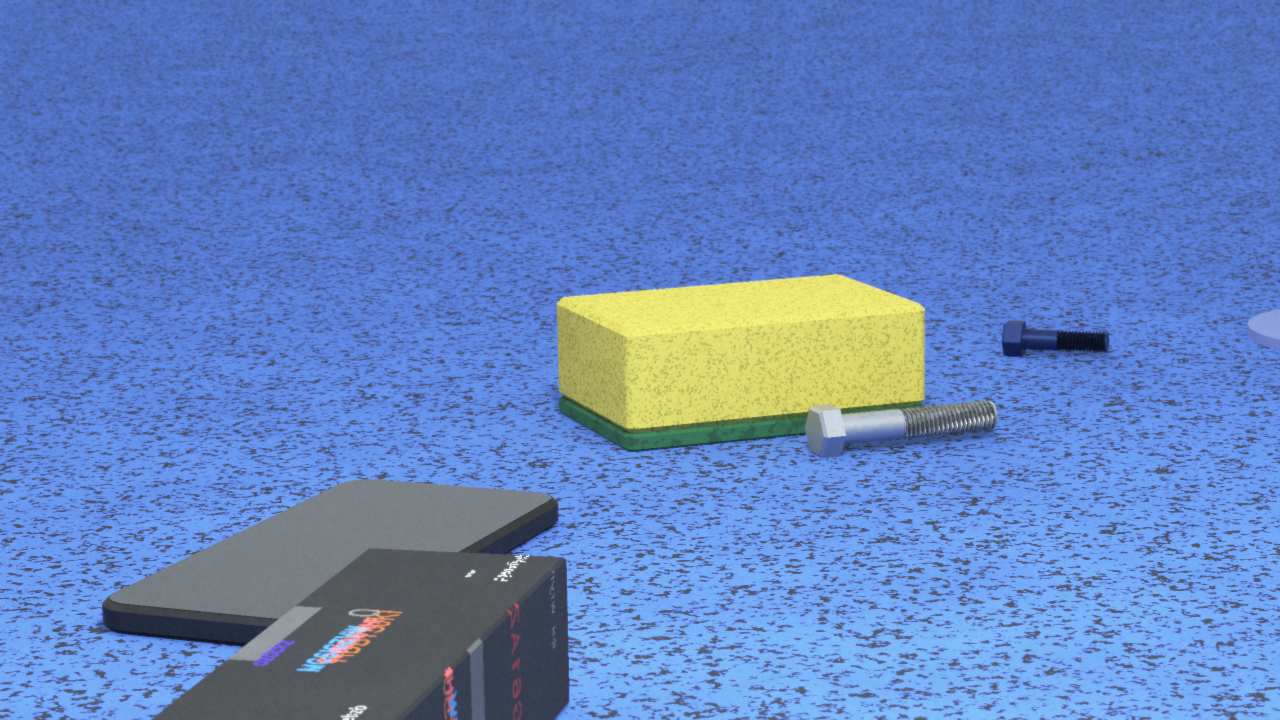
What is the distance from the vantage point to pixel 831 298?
1.06 m

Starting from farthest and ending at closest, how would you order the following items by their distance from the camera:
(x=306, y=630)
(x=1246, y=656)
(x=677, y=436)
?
(x=677, y=436)
(x=1246, y=656)
(x=306, y=630)

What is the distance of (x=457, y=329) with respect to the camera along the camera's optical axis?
1.24 m

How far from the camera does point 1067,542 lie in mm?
897

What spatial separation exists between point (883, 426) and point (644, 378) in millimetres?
79

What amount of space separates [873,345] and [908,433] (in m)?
0.04

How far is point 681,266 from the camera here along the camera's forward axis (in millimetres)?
1379

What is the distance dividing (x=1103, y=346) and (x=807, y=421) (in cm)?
18.5

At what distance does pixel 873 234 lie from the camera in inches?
57.40

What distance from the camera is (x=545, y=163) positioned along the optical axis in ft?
5.66

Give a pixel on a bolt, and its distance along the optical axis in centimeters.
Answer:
[1049, 340], 116.0 centimeters

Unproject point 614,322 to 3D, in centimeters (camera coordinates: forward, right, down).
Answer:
(102.6, -0.8, -1.2)

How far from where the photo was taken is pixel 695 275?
1355mm

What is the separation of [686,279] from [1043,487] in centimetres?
40.3

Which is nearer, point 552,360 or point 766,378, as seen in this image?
point 766,378

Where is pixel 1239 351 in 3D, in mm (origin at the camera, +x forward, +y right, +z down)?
(1168, 224, -3)

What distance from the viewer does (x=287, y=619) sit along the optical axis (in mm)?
697

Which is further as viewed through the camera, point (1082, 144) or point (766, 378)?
point (1082, 144)
